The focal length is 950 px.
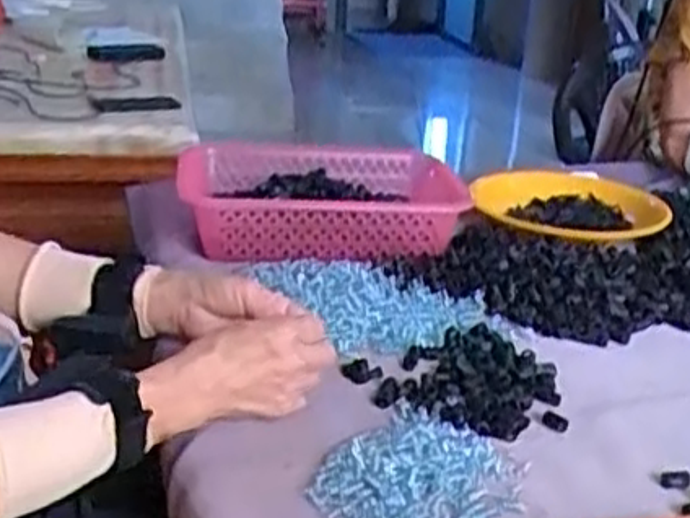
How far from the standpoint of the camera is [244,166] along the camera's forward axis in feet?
3.447

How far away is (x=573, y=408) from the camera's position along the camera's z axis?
746 millimetres

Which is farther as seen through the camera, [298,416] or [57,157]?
[57,157]

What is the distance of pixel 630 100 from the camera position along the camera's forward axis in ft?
4.697

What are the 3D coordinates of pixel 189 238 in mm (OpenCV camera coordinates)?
(-159, -21, 993)

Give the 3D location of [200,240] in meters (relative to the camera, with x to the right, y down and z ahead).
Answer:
(-0.145, -0.019, 0.976)

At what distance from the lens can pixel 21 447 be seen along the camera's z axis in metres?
0.560

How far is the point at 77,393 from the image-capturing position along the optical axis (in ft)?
1.970

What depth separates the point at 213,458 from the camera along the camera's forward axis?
66.0 cm

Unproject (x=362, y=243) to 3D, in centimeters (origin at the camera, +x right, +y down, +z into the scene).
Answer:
(1.7, -1.6, 96.3)

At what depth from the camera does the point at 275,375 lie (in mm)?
679

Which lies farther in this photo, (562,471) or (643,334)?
(643,334)

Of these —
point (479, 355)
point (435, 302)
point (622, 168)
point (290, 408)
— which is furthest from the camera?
point (622, 168)

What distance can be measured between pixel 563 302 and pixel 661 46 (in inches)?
21.23

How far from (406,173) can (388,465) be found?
0.527 metres

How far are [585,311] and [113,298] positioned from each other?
429mm

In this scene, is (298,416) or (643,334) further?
(643,334)

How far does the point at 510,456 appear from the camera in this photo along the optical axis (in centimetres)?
67.7

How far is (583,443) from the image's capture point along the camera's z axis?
707 mm

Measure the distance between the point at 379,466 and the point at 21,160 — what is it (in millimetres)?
1084

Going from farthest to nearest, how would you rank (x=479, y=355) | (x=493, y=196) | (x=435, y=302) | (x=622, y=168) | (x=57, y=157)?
1. (x=57, y=157)
2. (x=622, y=168)
3. (x=493, y=196)
4. (x=435, y=302)
5. (x=479, y=355)

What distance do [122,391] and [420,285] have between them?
0.366m

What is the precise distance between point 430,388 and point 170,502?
0.710 feet
